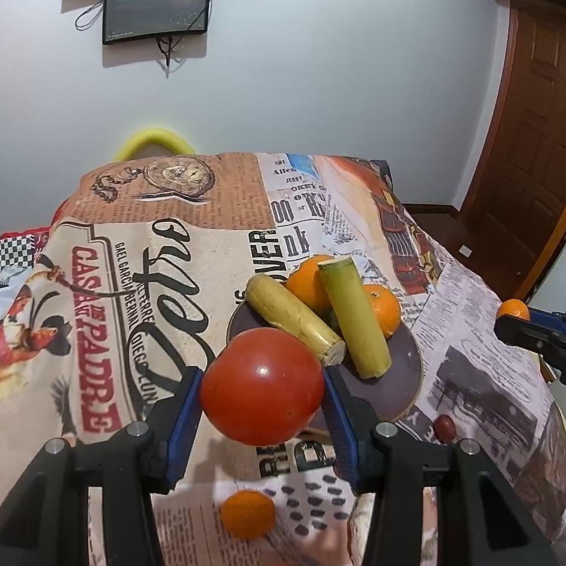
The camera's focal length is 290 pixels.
Not the length, the width: how wide is the red tomato? Answer: 1.6 in
depth from camera for the orange seen at (385, 306) Answer: 10.9 in
How far is the dark plate from me, looking through this camera? Answer: 9.6 in
From this vantage point, how far off is the red tomato? Answer: 3.7 in
